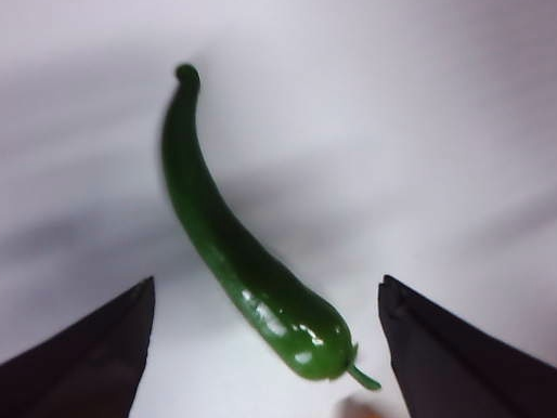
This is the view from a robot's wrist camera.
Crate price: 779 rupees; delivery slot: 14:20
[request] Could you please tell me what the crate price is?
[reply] The crate price is 779 rupees.
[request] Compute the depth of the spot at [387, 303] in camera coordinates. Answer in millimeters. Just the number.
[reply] 127
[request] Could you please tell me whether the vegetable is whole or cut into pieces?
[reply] The vegetable is whole.
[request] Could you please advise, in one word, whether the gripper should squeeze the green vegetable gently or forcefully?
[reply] Gently
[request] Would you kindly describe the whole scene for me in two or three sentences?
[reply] A glossy, curved green pepper lies diagonally on a plain whitish surface with soft shadows. Two dark gripper fingers reach in from the lower left and lower right corners. A small part of something pinkish-tan is just visible at the bottom edge.
